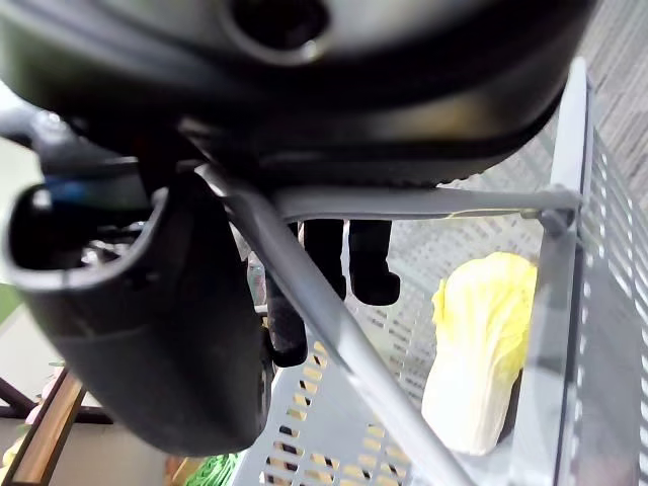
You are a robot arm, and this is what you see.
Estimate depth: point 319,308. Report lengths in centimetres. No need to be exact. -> 6 centimetres
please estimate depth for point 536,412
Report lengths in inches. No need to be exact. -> 4 inches
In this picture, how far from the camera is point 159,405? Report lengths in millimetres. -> 55 millimetres
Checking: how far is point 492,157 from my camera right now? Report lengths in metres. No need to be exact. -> 0.06 metres
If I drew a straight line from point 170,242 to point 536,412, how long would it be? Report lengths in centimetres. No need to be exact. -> 13 centimetres
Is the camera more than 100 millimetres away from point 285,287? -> no
